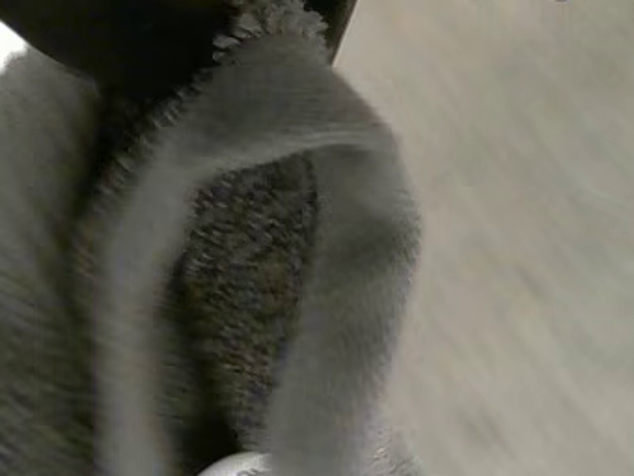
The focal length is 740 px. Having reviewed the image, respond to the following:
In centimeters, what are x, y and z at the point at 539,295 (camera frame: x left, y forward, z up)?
(-17.3, 59.5, -4.3)

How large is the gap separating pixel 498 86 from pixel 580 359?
0.742ft

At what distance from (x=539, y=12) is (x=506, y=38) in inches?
1.34

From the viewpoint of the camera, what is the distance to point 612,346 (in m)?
0.567

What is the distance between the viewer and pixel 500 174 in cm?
61.7

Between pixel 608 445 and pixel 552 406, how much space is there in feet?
0.146

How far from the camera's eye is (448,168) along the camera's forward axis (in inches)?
25.15

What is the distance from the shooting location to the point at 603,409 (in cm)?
56.7

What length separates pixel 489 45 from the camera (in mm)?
630

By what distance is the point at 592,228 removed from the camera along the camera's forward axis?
58.0 centimetres

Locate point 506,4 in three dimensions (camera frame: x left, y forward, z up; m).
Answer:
(-0.163, 0.626, 0.201)

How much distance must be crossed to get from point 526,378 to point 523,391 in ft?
0.034

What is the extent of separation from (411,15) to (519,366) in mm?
319

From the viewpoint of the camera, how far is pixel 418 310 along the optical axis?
64.0cm

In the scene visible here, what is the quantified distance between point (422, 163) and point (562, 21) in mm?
164

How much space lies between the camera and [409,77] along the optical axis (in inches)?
26.12

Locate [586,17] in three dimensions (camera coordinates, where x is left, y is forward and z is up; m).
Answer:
(-0.218, 0.593, 0.179)

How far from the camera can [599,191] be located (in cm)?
57.9
